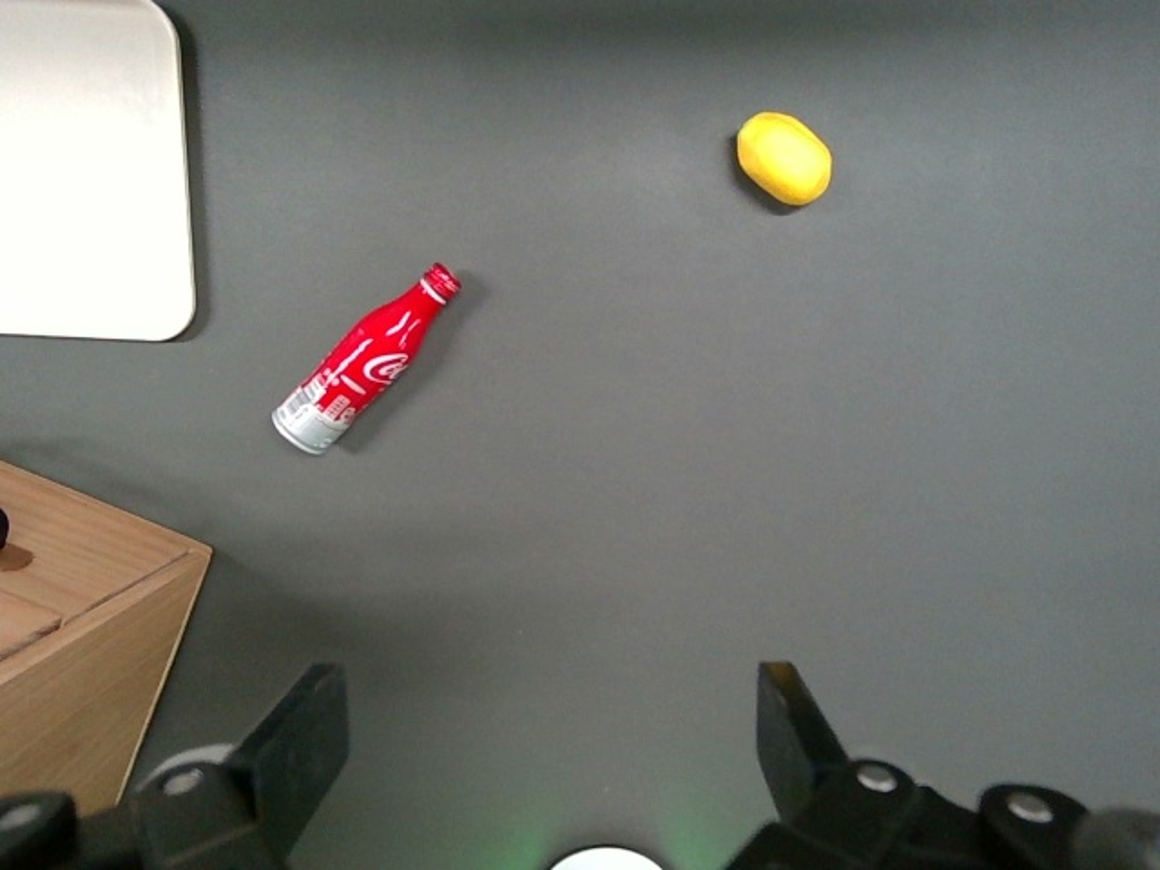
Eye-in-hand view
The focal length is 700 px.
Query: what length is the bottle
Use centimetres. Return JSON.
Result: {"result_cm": 19.6}
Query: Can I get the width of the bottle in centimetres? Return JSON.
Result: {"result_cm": 5.0}
